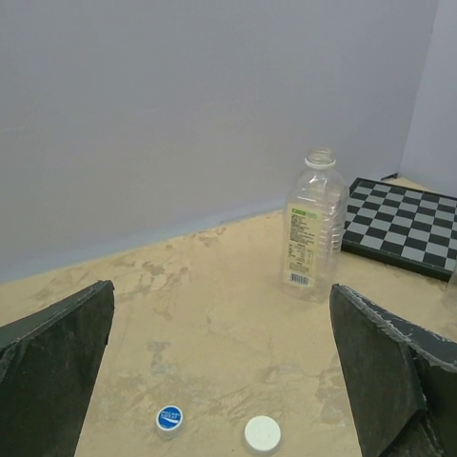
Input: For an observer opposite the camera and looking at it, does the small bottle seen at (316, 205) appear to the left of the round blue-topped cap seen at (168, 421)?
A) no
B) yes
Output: B)
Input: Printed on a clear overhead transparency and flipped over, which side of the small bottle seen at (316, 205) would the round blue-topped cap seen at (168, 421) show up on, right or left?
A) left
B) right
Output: B)
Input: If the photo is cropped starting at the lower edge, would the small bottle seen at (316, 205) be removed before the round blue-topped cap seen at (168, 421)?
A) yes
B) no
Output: B)
